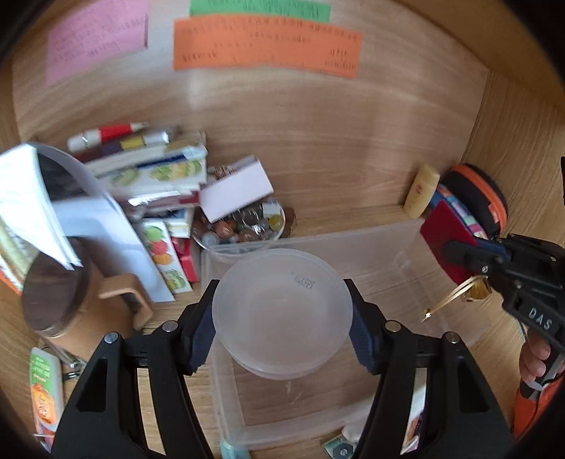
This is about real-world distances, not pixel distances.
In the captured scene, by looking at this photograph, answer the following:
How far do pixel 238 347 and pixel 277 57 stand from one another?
0.25m

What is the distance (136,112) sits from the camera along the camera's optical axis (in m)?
0.17

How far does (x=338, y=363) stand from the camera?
181 millimetres

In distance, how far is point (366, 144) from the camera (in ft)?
0.94

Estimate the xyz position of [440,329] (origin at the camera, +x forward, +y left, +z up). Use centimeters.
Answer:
(20.1, -20.2, -13.0)

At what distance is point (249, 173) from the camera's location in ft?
0.64

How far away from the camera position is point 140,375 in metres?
0.14

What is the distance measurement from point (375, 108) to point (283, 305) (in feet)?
0.93

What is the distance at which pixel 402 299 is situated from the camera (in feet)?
0.77

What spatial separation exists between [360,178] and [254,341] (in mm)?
311

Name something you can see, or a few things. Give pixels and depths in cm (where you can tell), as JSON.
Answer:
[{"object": "clear plastic bin", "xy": [406, 247]}, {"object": "round plastic tub", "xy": [283, 311], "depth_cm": 9.3}, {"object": "brown mug", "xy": [64, 293]}]

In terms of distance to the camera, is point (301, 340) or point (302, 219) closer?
point (301, 340)

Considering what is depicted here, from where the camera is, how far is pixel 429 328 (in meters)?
0.20

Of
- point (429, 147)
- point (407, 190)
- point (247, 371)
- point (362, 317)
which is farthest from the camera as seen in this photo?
point (407, 190)

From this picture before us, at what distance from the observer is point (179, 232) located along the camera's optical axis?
169 mm

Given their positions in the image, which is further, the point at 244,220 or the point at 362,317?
the point at 244,220

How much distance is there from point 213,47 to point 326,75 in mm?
130

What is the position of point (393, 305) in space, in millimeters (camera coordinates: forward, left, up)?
(229, -136, -94)
